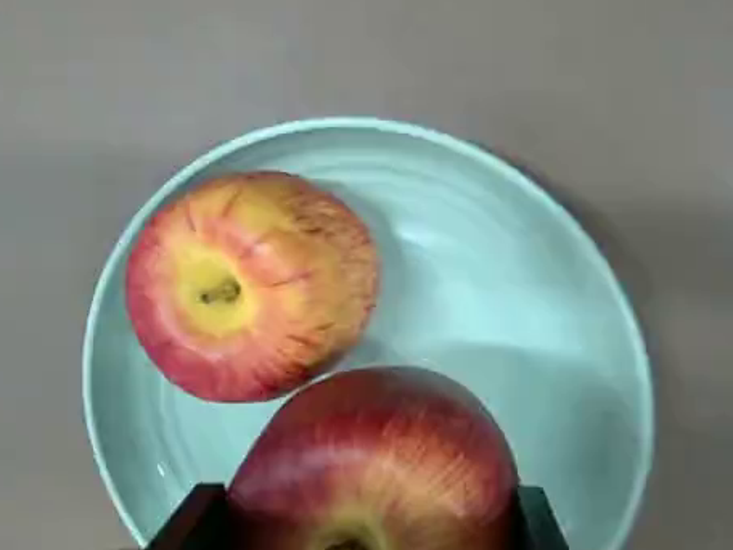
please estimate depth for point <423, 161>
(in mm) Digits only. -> 204
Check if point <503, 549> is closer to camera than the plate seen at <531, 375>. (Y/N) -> Y.
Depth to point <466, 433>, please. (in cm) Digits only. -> 13.6
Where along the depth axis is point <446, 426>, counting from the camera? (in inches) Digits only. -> 5.3
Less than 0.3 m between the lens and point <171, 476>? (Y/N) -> Y.
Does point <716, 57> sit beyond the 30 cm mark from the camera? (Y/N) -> N.
